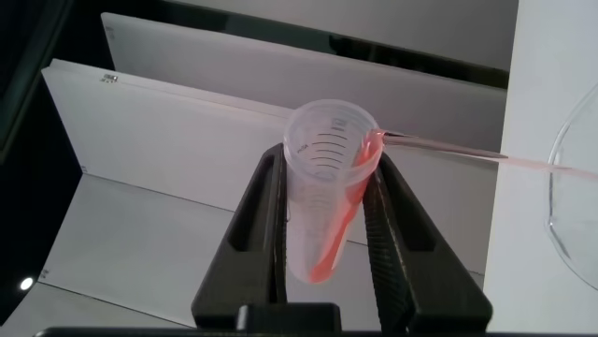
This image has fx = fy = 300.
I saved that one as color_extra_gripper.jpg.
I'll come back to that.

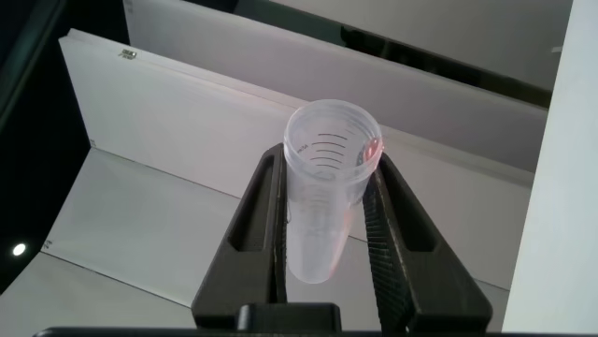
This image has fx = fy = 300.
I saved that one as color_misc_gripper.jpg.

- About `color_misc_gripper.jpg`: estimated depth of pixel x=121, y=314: 97 centimeters
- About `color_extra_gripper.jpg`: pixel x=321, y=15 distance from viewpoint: 134 centimeters
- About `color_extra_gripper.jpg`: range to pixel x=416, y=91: 96 centimeters
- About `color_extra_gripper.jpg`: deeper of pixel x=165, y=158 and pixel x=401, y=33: Pixel x=401, y=33
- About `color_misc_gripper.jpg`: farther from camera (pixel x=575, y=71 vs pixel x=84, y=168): Pixel x=84, y=168
